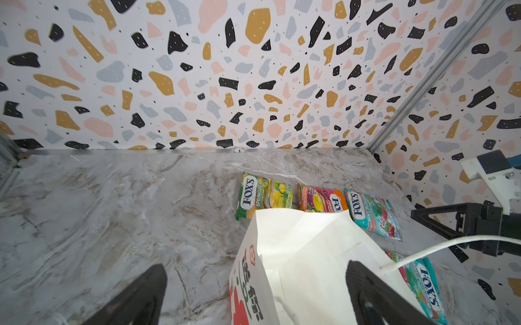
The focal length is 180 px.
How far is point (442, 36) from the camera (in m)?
0.53
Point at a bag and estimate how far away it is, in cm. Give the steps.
Location: (263, 193)
Endpoints: (239, 195), (292, 203)
Apparent size = √((292 - 239)² + (203 - 195)²) = 54 px
True size ≈ 14.4 cm
Depth = focal length × true size / apparent size = 180 × 14.4 / 54 = 48.0 cm
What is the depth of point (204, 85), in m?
0.47
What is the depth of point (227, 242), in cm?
42.1
